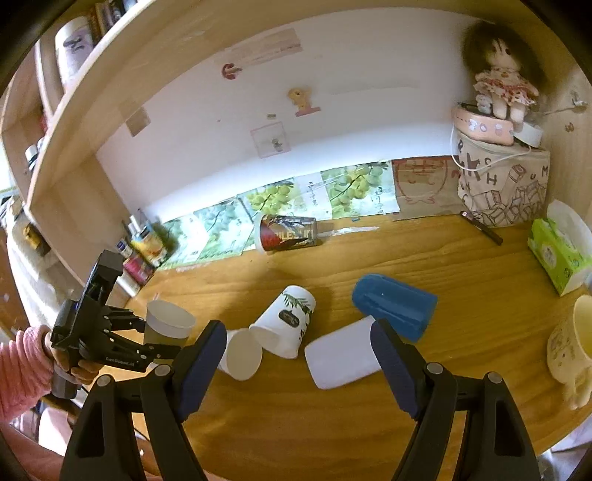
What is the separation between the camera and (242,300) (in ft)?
1.33

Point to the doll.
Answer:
(501, 89)

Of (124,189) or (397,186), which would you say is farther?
(124,189)

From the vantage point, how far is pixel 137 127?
39.4 cm

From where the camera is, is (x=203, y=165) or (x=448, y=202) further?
(x=203, y=165)

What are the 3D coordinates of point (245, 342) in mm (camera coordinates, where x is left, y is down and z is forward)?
(71, 107, 282)

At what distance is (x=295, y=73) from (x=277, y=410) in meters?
0.54

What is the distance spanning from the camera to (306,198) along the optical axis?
51.2cm

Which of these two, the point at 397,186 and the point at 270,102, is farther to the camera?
the point at 397,186

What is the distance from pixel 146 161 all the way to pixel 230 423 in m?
0.62

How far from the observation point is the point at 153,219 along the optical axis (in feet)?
2.00

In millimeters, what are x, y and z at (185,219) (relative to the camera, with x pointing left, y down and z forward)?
(334, -121, 598)

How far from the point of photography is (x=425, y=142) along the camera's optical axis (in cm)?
37.0

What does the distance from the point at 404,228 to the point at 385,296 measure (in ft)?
0.69

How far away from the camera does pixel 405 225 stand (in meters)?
0.41

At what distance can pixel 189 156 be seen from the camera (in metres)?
0.46

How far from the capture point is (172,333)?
23.2 centimetres

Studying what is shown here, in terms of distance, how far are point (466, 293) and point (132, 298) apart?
2.670 feet
